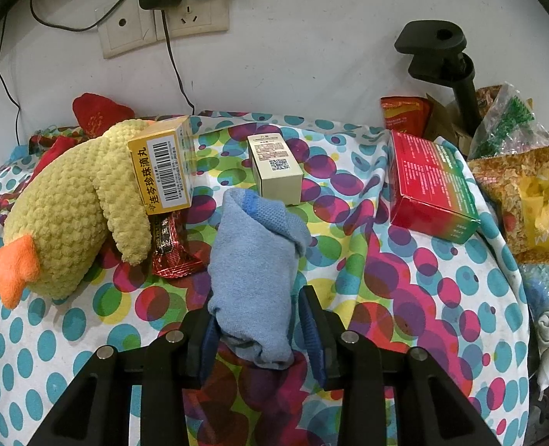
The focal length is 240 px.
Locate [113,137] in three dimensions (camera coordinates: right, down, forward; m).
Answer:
(-0.128, -0.070, 0.148)

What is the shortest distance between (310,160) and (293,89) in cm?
11.4

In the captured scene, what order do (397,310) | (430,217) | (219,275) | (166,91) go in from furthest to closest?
(166,91) → (430,217) → (397,310) → (219,275)

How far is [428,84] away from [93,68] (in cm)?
45.6

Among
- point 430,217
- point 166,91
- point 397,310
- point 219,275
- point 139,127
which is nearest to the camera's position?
point 219,275

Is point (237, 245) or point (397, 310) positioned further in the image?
point (397, 310)

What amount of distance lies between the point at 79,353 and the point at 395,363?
0.168m

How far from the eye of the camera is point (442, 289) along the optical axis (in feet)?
0.420

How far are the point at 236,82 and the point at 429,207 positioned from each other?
0.247 meters

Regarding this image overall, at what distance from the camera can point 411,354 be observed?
0.063 meters

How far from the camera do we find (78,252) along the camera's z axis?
0.106 meters

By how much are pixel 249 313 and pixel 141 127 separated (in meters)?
0.184

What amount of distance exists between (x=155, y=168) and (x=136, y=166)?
1.1cm

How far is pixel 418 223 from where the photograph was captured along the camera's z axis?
0.156 metres

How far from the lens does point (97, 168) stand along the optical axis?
114 millimetres

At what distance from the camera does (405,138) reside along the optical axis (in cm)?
20.2

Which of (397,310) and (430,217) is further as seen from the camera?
(430,217)

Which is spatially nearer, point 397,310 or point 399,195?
point 397,310

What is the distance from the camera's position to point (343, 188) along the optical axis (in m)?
0.192

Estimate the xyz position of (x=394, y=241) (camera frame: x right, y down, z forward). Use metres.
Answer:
(0.087, 0.012, 0.155)

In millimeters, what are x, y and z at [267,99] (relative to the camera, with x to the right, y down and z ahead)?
(-8, -155, 268)

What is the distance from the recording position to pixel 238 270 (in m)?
0.095

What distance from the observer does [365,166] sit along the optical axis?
8.47 inches
